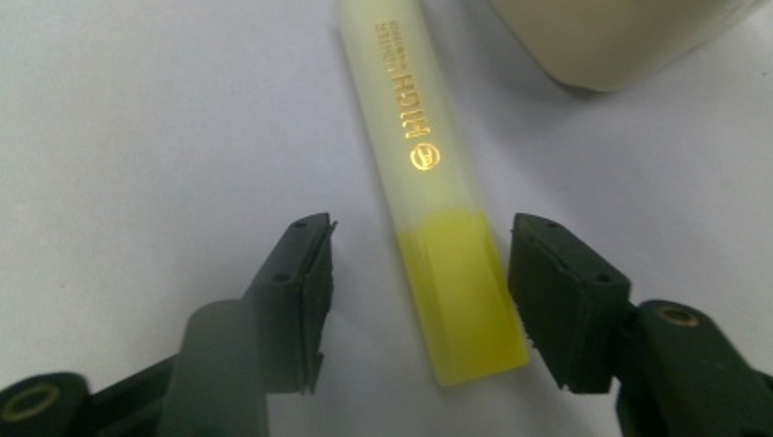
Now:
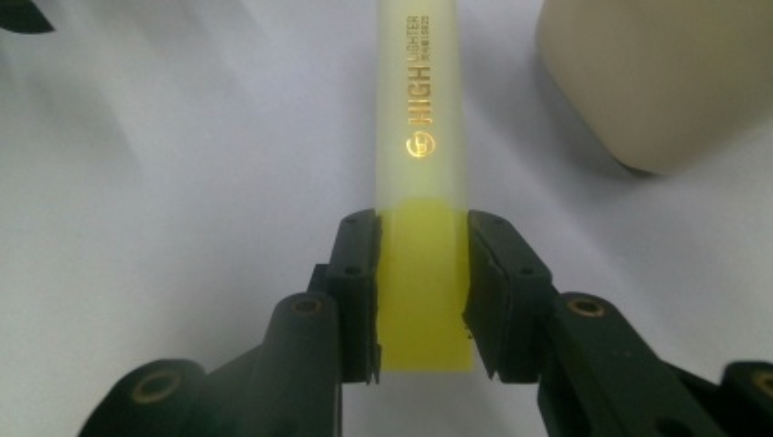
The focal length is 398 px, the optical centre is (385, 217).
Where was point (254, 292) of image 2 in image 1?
[120, 273]
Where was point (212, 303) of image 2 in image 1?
[65, 292]
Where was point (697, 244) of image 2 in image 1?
[643, 175]
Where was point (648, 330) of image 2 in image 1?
hidden
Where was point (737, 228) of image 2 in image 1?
[684, 154]
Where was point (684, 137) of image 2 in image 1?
[629, 40]
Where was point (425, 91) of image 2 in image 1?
moved
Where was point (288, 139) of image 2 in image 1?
[156, 78]
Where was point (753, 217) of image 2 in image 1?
[700, 141]
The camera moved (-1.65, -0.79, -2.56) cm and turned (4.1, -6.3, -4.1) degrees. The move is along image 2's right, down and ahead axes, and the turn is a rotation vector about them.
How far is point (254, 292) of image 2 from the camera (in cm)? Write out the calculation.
In image 1: (120, 273)
Lens distortion: small
With the camera's turn undone = (120, 273) rotated by (-4.1, 6.3, 4.1) degrees = (173, 281)
Disparity in x = 173 − 254 = -81 px
Pixels from centre = 173 − 385 = -212 px
Depth = (focal length × move right − pixels from centre × move ahead) ÷ disparity = (398 × (-1.65) − (-212) × (-2.56)) ÷ (-81) = (-656.7 − 542.72) ÷ (-81) = -1199.42 ÷ (-81) = 14.8 cm
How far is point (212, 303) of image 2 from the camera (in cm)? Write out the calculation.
In image 1: (65, 292)
Lens distortion: small
With the camera's turn undone = (65, 292) rotated by (-4.1, 6.3, 4.1) degrees = (123, 295)
Disparity in x = 123 − 212 = -89 px
Pixels from centre = 123 − 385 = -262 px
Depth = (focal length × move right − pixels from centre × move ahead) ÷ disparity = (398 × (-1.65) − (-262) × (-2.56)) ÷ (-89) = (-656.7 − 670.72) ÷ (-89) = -1327.42 ÷ (-89) = 14.9 cm
